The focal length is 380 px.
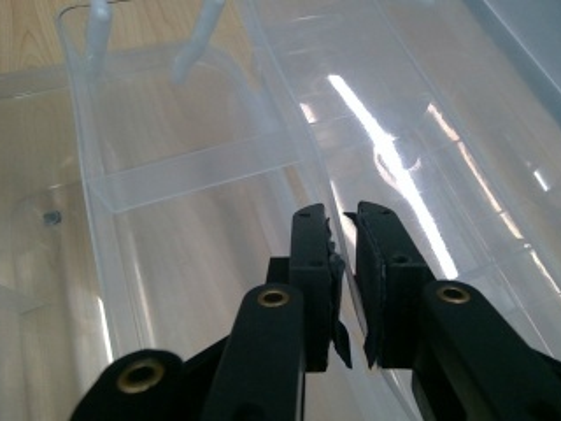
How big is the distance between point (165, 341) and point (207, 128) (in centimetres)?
17.9

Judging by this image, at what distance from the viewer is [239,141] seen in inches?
13.27

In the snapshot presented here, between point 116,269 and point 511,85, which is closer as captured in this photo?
point 116,269

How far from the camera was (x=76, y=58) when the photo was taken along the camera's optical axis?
36.7 centimetres

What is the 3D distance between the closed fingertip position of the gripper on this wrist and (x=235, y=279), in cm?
18.4

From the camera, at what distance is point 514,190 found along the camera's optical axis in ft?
1.078

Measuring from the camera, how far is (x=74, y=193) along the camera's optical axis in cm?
30.9

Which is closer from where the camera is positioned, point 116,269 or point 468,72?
point 116,269

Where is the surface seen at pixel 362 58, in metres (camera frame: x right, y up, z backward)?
(0.085, 0.158, -0.391)

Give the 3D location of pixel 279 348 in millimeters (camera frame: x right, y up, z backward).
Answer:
(0, -21, -58)

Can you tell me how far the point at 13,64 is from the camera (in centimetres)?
36.3

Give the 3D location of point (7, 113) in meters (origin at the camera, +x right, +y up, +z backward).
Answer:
(-0.230, 0.083, -0.340)

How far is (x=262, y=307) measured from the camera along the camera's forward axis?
0.222 feet

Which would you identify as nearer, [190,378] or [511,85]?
[190,378]

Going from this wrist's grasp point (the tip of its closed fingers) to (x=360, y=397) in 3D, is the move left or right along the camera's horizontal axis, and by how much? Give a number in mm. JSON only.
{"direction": "right", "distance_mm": 36}

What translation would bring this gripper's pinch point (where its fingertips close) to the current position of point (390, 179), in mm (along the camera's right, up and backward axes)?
(78, 33, -216)

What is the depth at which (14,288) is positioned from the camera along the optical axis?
0.275 metres

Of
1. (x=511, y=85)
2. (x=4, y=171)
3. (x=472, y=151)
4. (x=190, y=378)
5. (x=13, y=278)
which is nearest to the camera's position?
(x=190, y=378)

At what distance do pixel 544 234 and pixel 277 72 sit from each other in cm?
28.5

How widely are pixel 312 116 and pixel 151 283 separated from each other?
0.200 meters

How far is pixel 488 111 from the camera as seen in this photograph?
0.368 meters

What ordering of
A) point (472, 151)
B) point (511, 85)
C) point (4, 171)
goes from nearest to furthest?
1. point (4, 171)
2. point (472, 151)
3. point (511, 85)

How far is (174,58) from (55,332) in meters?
0.259

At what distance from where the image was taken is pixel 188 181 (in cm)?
31.7

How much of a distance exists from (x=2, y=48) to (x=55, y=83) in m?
0.067

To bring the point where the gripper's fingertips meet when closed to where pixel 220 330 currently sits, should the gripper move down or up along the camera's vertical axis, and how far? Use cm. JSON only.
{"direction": "down", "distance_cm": 7.6}

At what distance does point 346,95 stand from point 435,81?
0.099m
